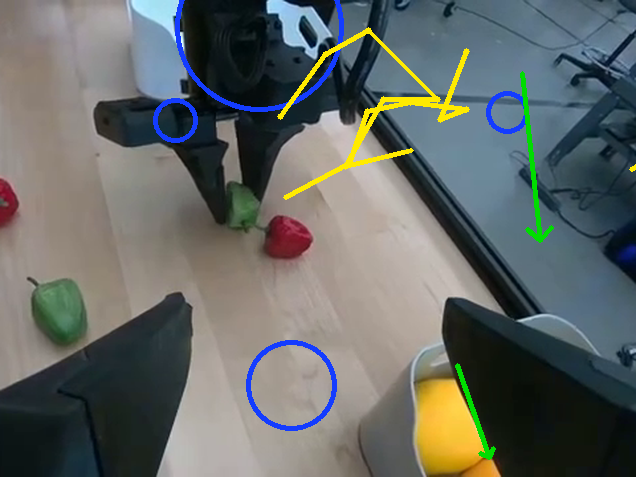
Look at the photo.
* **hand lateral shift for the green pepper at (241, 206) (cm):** left by 4
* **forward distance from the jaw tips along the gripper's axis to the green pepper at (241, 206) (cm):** 23
